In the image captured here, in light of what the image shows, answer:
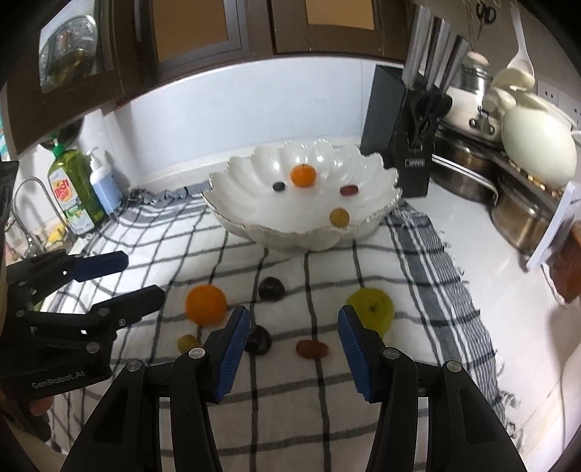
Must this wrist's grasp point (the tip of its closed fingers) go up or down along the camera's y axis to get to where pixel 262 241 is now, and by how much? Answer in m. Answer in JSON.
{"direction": "up", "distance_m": 0.045}

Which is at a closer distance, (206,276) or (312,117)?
(206,276)

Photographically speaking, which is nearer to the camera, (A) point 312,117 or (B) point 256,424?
(B) point 256,424

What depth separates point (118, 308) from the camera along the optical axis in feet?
0.309

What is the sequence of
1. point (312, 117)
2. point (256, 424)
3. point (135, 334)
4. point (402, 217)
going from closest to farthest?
point (256, 424) → point (135, 334) → point (402, 217) → point (312, 117)

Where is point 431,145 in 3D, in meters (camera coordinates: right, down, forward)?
(0.235, -0.179, 0.298)

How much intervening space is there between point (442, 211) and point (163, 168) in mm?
593

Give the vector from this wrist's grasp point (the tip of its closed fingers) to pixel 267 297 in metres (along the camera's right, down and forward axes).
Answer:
(-0.028, 0.014, 0.100)

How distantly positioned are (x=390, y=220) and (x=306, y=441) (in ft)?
0.993

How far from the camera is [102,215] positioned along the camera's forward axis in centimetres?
39.9

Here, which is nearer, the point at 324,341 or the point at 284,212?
the point at 324,341

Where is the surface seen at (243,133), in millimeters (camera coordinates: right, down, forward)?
(-107, -248, 422)

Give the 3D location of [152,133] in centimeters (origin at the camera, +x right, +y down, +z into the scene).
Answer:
(-31.2, -25.8, 37.2)

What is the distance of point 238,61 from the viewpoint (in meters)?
0.367

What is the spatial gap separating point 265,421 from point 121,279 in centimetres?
29.7

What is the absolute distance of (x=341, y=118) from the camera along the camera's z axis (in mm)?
423

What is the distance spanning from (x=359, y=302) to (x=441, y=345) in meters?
0.105

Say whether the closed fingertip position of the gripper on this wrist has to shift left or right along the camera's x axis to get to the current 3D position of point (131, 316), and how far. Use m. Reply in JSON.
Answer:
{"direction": "left", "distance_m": 0.096}

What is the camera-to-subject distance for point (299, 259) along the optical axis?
0.906 ft

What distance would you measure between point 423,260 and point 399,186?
0.151 metres

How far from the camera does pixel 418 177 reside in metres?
0.333

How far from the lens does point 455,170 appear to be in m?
0.311

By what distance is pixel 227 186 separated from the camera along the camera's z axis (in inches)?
13.63

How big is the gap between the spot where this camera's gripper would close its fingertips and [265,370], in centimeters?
9.3

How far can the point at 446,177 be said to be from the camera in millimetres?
365

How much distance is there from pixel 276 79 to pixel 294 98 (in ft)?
0.190

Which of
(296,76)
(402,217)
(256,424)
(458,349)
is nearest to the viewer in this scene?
(256,424)
